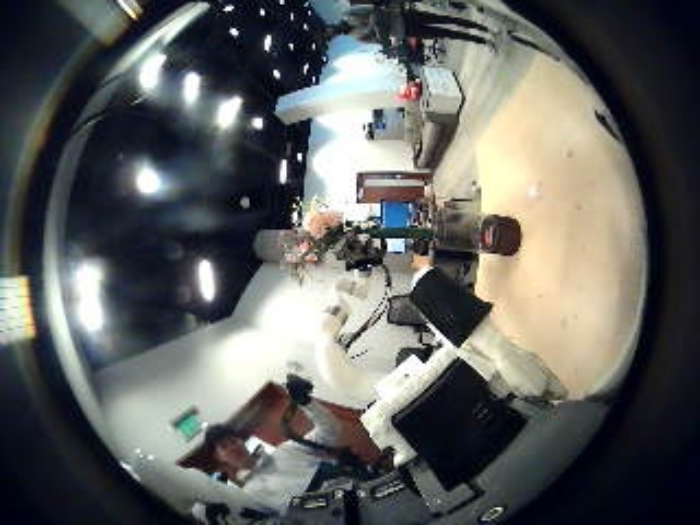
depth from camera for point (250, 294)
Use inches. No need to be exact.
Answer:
107in
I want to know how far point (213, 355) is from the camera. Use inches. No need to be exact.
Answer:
61in
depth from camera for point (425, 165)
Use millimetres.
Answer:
3002mm
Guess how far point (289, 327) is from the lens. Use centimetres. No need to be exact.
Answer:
219cm
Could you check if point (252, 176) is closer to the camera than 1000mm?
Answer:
no
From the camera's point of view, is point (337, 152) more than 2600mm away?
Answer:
yes
